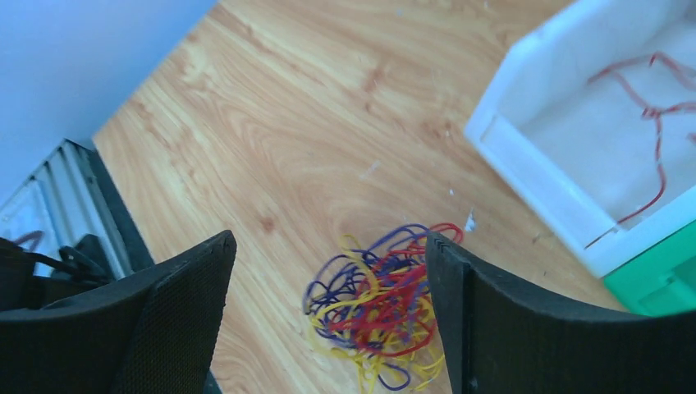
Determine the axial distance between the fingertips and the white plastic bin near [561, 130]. 11.3 centimeters
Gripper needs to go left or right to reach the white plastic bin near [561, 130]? right
